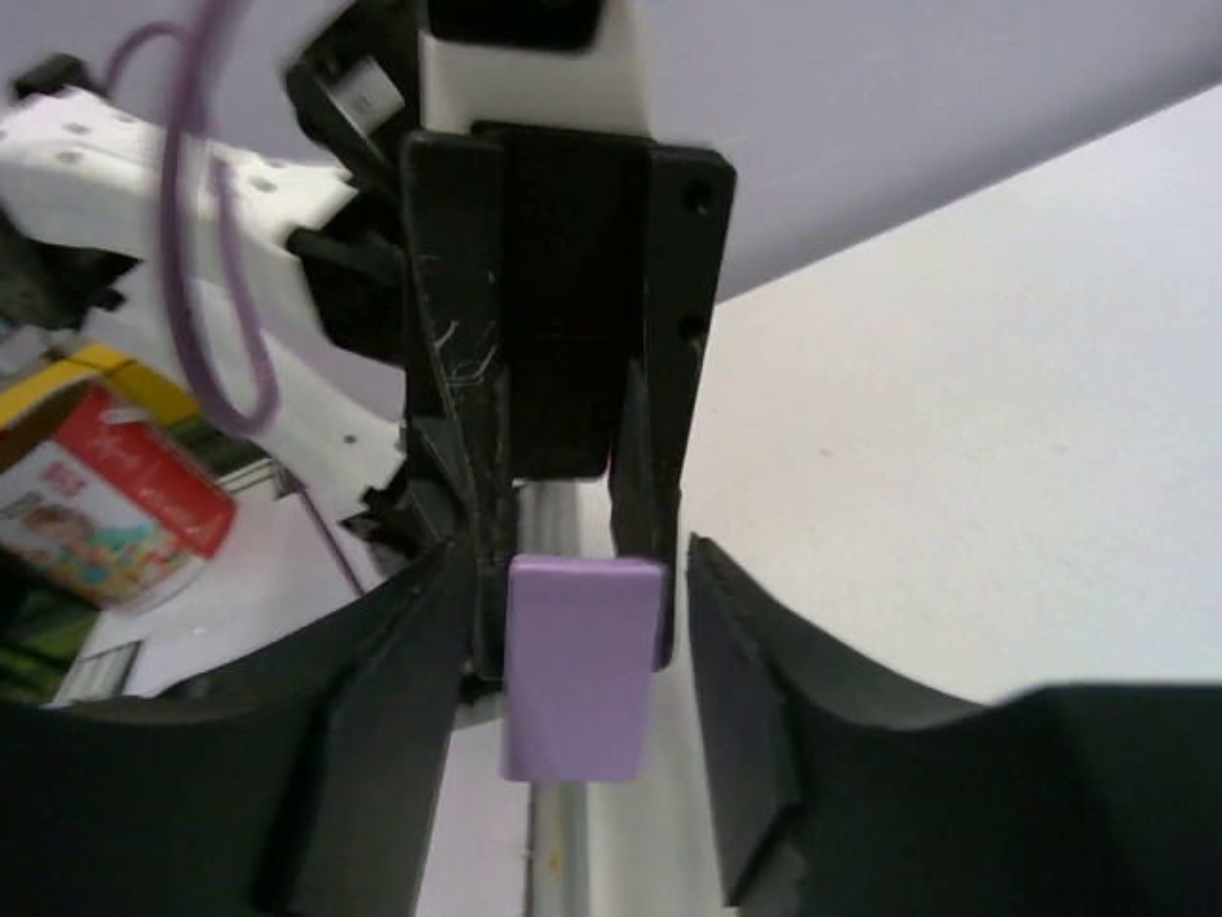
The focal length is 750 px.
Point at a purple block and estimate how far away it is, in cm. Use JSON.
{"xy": [583, 621], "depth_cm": 14.8}
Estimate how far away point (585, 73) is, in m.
0.176
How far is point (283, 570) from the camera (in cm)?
78.7
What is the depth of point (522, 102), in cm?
17.6
